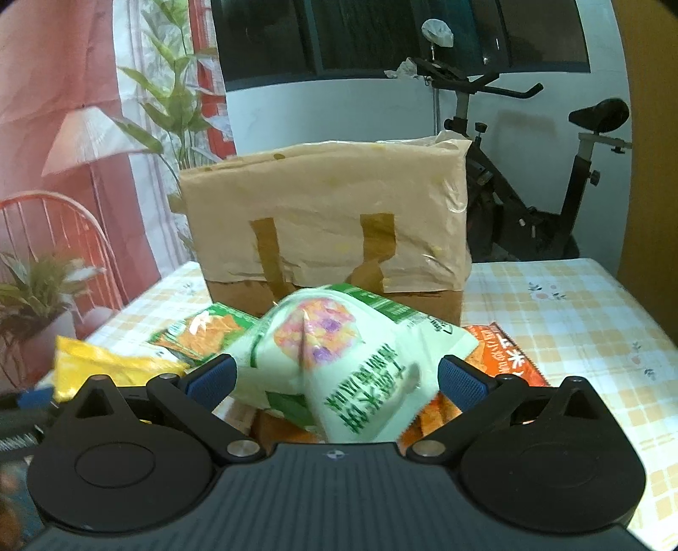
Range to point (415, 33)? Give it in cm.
140.8
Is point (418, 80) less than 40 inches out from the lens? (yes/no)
no
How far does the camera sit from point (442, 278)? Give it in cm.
25.7
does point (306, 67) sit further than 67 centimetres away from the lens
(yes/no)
yes
